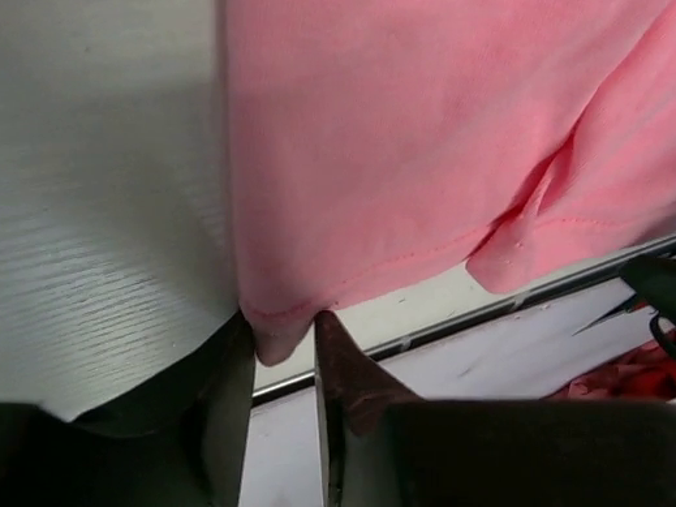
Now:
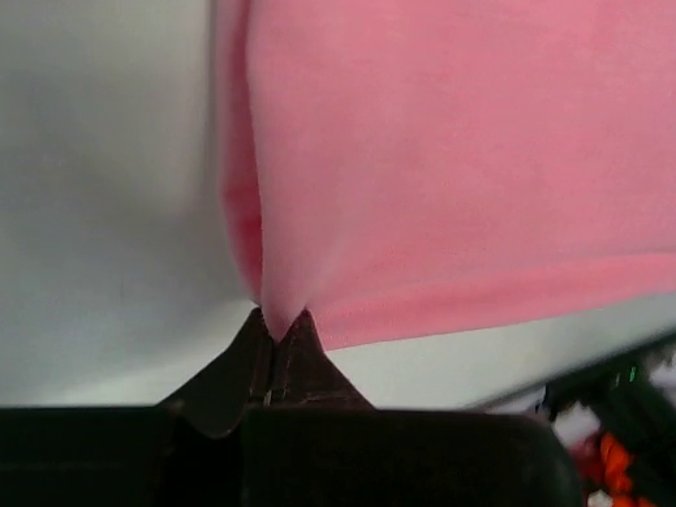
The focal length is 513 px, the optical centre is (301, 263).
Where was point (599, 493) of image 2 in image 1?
out of view
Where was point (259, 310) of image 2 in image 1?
on the gripper
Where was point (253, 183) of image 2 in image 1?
moved
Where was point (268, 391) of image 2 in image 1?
on the gripper
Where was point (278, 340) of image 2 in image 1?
on the gripper
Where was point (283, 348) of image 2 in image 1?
on the gripper
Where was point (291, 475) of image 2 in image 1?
on the gripper
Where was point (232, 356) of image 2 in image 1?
on the gripper
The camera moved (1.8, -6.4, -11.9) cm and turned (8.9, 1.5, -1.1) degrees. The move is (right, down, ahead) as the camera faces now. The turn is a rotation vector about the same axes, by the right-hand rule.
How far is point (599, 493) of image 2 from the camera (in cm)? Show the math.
Match in image 1: out of view, so can't triangulate
Depth ≈ 71.6 cm
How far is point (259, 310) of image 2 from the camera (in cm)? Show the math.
Match in image 1: it moves with the camera, so can't triangulate
Depth ≈ 14.4 cm
